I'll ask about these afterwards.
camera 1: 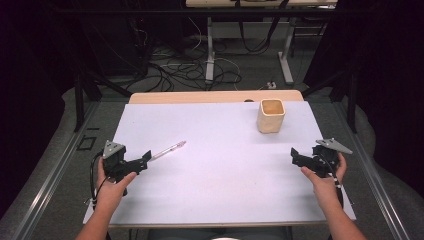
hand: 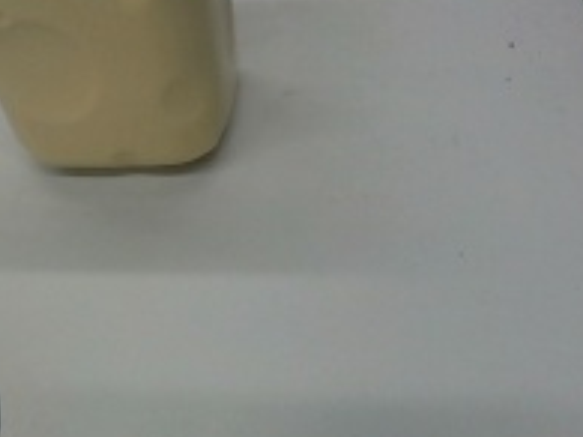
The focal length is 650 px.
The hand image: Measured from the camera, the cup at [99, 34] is 8.1 inches away.
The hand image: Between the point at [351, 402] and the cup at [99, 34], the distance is 5.4 inches.
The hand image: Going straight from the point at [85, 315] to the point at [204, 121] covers 3.2 inches.
